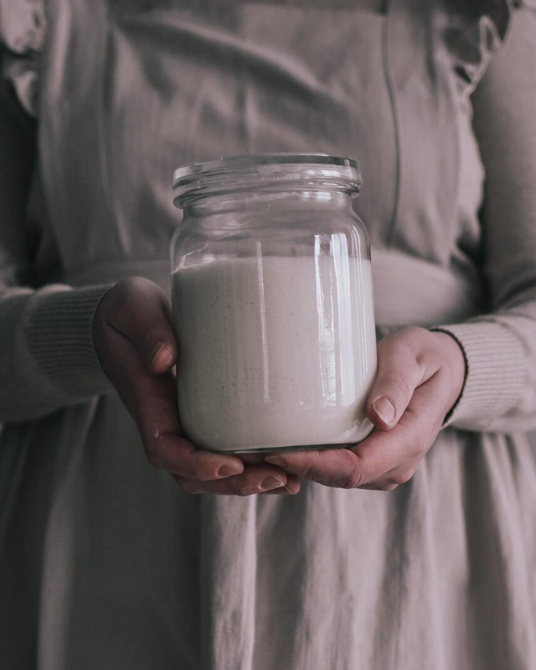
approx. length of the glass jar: 14.3 centimeters.
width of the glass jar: 9.7 centimeters.
